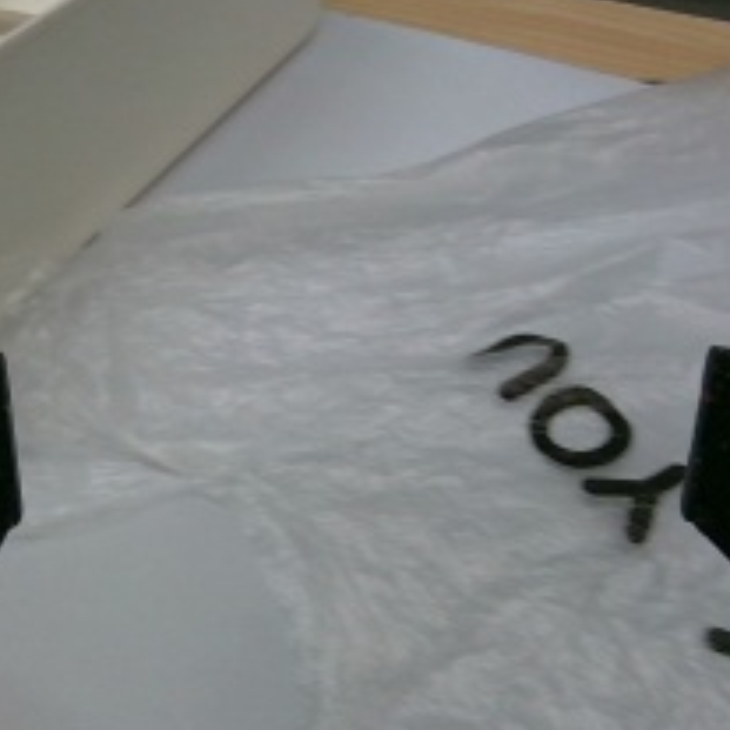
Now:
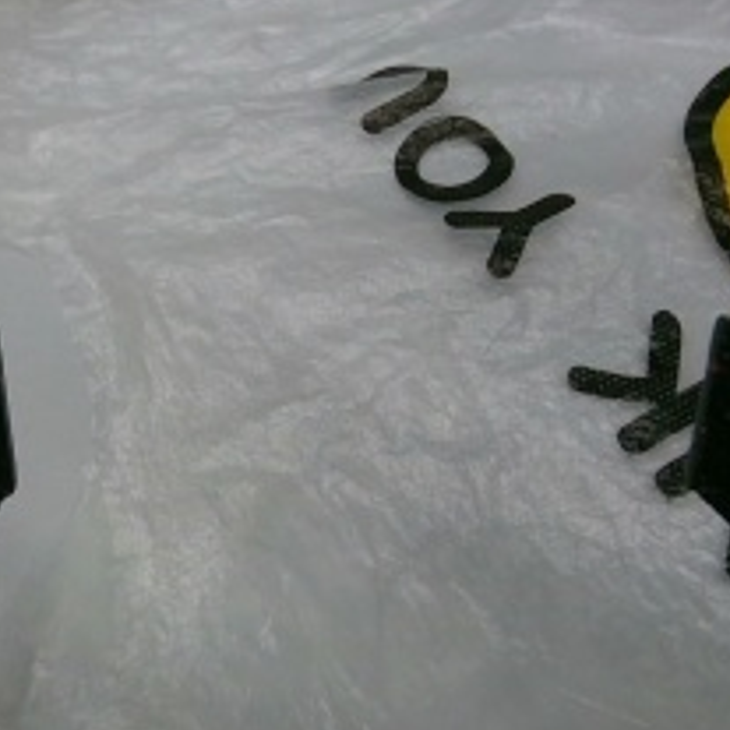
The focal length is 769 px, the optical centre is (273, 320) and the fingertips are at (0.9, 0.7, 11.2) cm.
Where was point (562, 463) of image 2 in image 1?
[712, 721]
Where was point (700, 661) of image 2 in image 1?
out of view
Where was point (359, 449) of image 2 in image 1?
[534, 701]
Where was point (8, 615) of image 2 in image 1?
out of view
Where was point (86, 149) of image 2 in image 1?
[262, 407]
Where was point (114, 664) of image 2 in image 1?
out of view
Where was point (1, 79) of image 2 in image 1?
[179, 335]
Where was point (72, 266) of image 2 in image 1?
[259, 515]
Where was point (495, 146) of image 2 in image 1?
[614, 414]
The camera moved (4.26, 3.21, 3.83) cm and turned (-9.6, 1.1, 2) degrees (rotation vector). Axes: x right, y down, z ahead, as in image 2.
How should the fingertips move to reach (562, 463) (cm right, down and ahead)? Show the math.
In image 1: (712, 721)
Lens distortion: small
With the camera's turn undone = (712, 721) rotated by (9.6, -1.1, -2) degrees = (675, 552)
Parallax in x = 675 - 562 = 113 px
Pixels from centre = 675 - 273 = 402 px
Depth = (focal length * move right - pixels from centre * move ahead) / parallax = (769 * 4.26 - 402 * 3.83) / 113 = (3275.94 - 1539.66) / 113 = 1736.28 / 113 = 15.4 cm
Right of the camera = (x - centre x) * depth / focal length = (562 - 273) * 15.4 / 769 = 5.8 cm
Down from the camera = (y - centre y) * depth / focal length = (463 - 320) * 15.4 / 769 = 2.9 cm
From the fingertips = (right, down, depth) - fingertips = (5.8, 2.9, 15.4) - (0.9, 0.7, 11.2) = (4.9, 2.2, 4.2) cm
Between the fingers? no
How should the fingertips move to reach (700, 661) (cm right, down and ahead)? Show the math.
In image 1: out of view, so can't triangulate
Depth by eye ~ 12.9 cm
Right of the camera = (x - centre x) * depth / focal length = (700 - 273) * 12.9 / 769 = 7.2 cm
Down from the camera = (y - centre y) * depth / focal length = (661 - 320) * 12.9 / 769 = 5.7 cm
From the fingertips = (right, down, depth) - fingertips = (7.2, 5.7, 12.9) - (0.9, 0.7, 11.2) = (6.3, 5.0, 1.7) cm
Between the fingers? no
